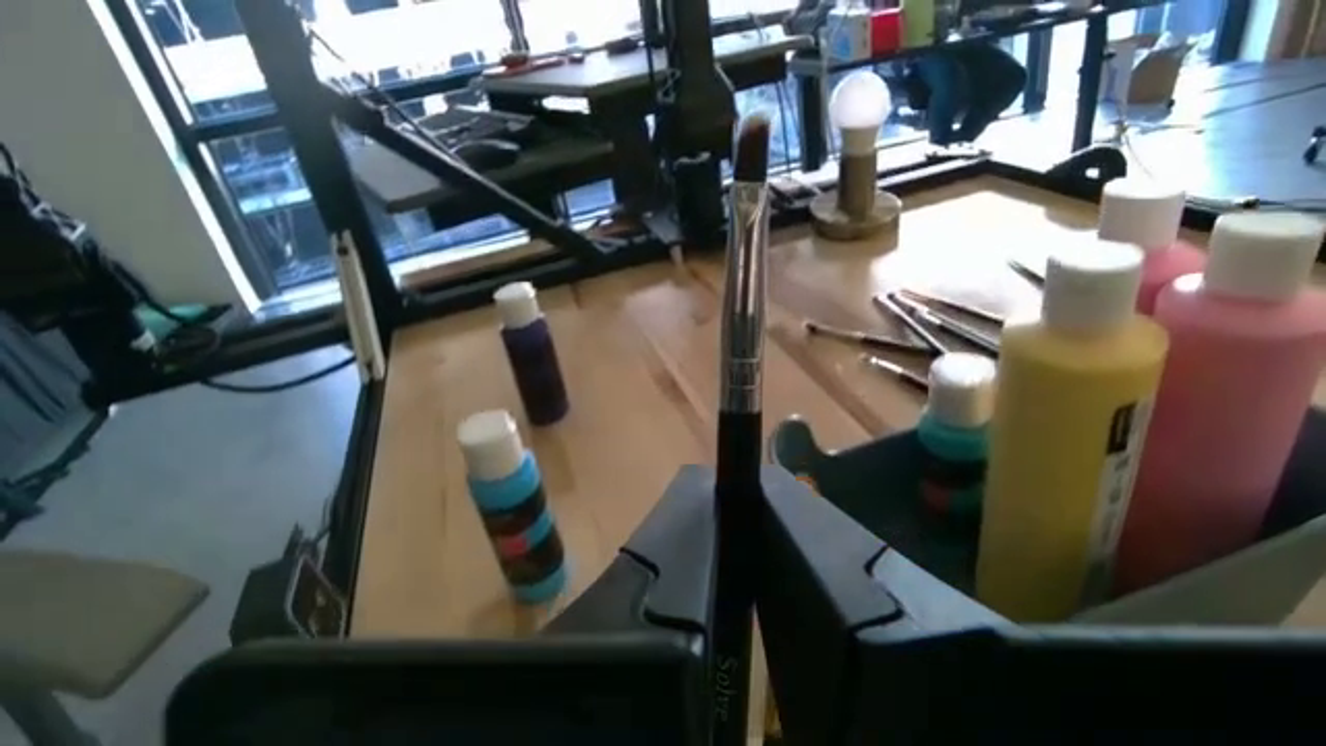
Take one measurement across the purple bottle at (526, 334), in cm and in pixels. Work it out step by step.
True size ≈ 10.3 cm
Edges: (511, 285), (553, 422)
Size in pixels = √((553 - 511)² + (422 - 285)²) = 143 px
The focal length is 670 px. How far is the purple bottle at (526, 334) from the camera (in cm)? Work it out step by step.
Distance from the camera = focal length × true size / size in pixels = 670 × 10.3 / 143 = 48.3 cm
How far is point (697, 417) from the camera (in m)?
0.468
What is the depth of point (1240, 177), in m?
2.774
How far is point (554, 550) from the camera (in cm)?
33.9
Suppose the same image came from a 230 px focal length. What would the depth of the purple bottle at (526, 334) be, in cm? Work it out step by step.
Distance from the camera = focal length × true size / size in pixels = 230 × 10.3 / 143 = 16.6 cm
